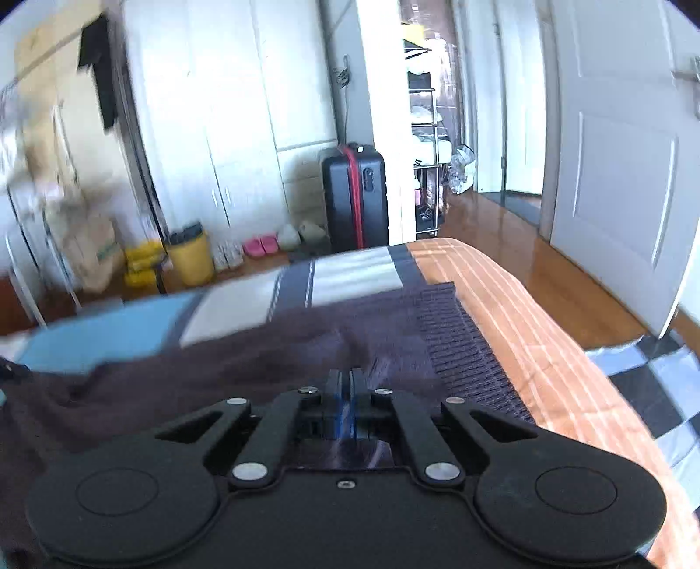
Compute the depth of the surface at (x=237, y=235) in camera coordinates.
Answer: 1.80 metres
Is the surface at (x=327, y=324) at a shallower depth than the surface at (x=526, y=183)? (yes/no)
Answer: yes
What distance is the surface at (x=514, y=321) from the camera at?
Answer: 0.37 metres
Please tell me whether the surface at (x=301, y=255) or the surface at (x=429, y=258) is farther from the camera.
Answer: the surface at (x=301, y=255)
